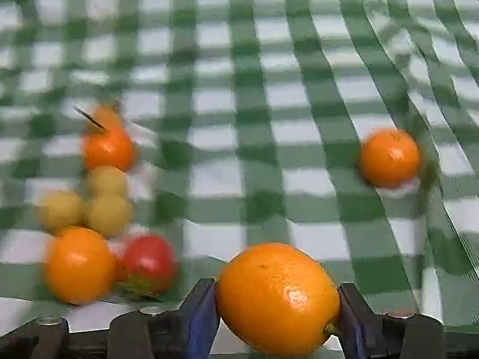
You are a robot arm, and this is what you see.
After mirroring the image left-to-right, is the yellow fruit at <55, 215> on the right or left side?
right
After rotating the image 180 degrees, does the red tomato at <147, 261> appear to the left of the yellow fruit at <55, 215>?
yes
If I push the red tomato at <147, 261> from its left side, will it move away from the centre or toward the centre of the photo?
toward the centre
